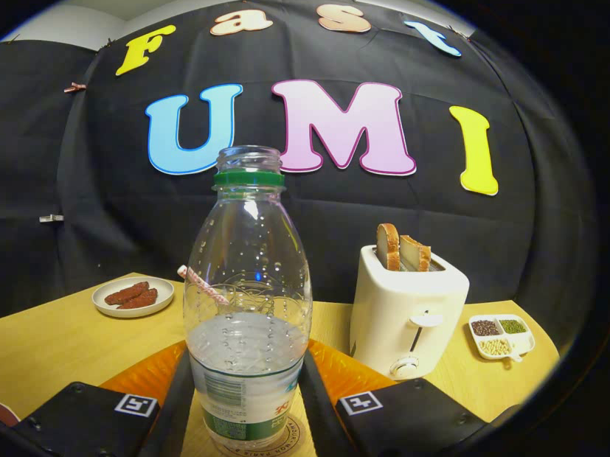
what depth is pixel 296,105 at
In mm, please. 529 mm
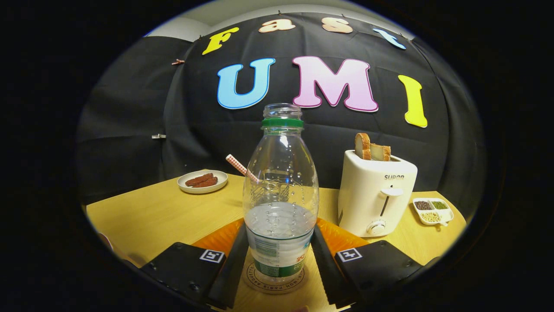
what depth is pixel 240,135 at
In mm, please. 621 mm
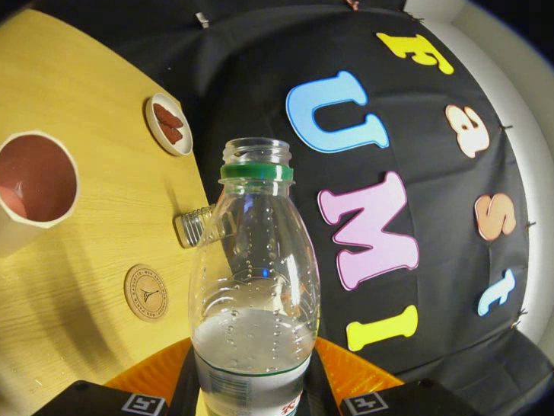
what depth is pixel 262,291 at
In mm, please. 90 mm
